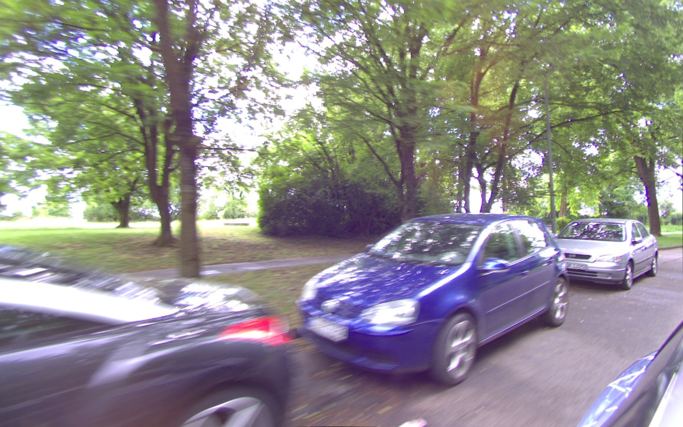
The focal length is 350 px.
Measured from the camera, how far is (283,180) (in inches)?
683

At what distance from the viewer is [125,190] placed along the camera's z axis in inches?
607

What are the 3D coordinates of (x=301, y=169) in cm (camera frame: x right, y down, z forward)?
(-196, -210, 1928)

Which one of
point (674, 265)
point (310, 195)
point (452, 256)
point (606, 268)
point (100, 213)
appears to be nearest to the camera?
point (452, 256)

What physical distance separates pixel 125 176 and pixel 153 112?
36.0 ft

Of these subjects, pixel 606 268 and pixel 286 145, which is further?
pixel 286 145

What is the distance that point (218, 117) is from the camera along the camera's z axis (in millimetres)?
5315

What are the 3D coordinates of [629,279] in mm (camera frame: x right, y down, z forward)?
(5891, 1369, 7125)

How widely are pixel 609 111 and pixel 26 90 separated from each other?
16314mm

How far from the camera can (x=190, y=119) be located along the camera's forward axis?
564cm

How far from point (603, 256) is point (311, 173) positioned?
14.2 meters

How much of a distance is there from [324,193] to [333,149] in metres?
3.31

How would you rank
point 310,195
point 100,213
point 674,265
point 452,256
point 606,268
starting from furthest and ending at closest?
point 100,213 > point 310,195 > point 674,265 > point 606,268 > point 452,256

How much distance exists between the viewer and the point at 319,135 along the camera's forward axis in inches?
480

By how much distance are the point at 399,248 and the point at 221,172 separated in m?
14.6

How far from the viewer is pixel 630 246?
7362mm

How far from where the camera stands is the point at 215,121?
17.6 ft

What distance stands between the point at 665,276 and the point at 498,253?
725cm

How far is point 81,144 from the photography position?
13706 millimetres

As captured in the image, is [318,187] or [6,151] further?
[318,187]

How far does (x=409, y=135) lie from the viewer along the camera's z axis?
29.0 ft

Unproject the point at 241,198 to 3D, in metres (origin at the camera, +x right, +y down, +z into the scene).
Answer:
(-16.99, -1.89, 62.80)

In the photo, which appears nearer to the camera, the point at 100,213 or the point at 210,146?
the point at 210,146
